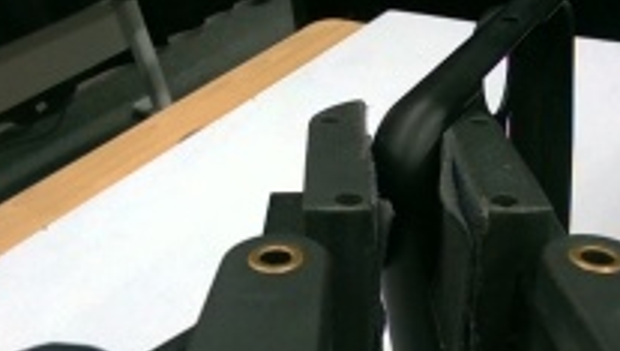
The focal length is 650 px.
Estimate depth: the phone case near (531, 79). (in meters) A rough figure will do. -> 0.14 m
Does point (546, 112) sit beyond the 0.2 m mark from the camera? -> no
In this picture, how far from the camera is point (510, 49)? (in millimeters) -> 122 mm
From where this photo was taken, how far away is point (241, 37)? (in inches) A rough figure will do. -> 96 in
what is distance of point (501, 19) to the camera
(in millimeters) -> 129 mm
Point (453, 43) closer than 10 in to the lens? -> no
